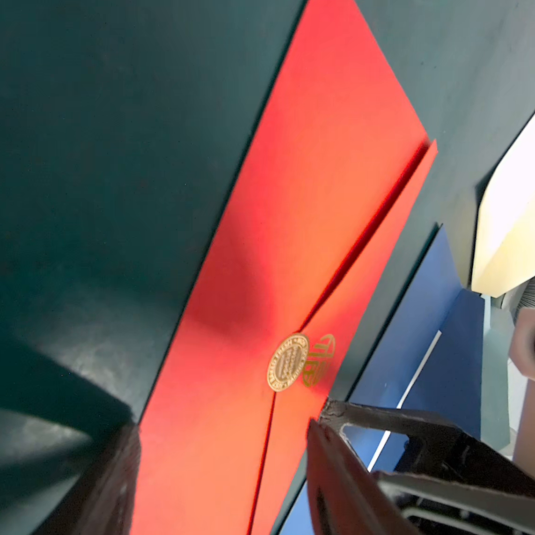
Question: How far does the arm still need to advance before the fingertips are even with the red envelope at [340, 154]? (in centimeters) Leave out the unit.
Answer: 5.5

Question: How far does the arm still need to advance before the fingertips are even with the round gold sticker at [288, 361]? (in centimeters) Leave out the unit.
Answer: 3.5

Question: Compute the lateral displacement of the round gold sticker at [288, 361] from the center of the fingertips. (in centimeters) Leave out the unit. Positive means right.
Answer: 2.6

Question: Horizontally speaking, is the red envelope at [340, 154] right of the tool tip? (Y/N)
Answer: Y

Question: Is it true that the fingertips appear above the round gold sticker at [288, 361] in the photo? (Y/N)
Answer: N

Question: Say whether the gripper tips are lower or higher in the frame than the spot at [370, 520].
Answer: higher

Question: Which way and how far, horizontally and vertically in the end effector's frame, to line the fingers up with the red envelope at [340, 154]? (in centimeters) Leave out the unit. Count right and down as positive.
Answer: 4.2, -6.9

